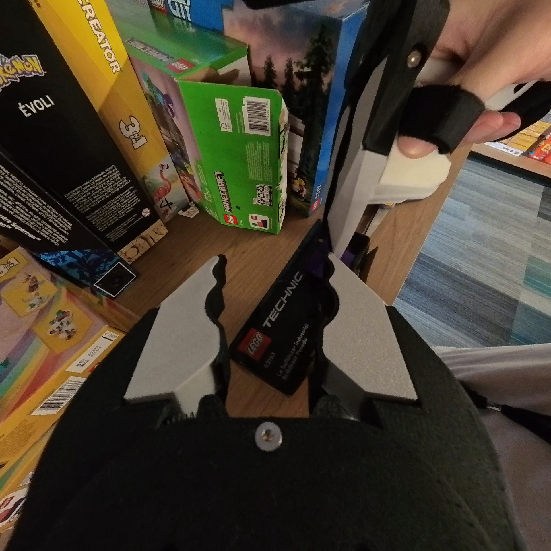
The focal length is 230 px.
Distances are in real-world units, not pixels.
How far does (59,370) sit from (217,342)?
18.2 cm

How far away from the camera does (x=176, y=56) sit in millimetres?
215

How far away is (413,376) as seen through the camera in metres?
0.066

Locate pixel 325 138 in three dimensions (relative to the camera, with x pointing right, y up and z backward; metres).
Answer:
(0.056, 0.156, -0.262)

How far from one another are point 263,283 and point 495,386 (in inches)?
11.95

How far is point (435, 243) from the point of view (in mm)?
1781

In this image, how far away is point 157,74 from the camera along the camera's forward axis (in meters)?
0.210

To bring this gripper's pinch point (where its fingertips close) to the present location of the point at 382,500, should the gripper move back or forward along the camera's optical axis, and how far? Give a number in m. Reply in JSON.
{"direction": "back", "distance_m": 0.111}

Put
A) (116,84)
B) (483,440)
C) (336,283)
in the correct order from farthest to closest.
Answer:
(116,84), (336,283), (483,440)

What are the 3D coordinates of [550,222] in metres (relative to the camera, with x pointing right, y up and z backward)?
(2.242, 0.432, -1.884)

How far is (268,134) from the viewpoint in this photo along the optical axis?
22.4 cm

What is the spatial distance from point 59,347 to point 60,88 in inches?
8.00

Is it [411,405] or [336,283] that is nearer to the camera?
[411,405]

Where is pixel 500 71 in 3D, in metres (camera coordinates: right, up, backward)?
(0.099, 0.090, -0.102)

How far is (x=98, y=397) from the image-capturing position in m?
0.061

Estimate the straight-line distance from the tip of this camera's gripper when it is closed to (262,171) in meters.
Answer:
0.151

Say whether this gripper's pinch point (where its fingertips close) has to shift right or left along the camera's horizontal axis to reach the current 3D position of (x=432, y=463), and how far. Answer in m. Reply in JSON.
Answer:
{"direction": "right", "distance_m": 0.034}

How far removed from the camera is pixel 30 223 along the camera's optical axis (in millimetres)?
188

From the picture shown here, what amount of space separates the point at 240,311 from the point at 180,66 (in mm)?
252

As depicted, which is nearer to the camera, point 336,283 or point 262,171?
point 336,283

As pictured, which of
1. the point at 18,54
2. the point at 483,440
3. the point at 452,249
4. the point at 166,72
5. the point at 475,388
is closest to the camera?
the point at 483,440

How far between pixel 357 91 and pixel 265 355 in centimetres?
17.4

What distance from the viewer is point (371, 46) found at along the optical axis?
0.396ft

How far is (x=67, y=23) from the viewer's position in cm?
17.8

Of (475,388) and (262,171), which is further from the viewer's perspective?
(475,388)

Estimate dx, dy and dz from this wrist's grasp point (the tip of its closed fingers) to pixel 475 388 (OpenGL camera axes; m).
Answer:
(0.251, -0.156, -0.136)

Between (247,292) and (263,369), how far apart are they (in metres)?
0.187
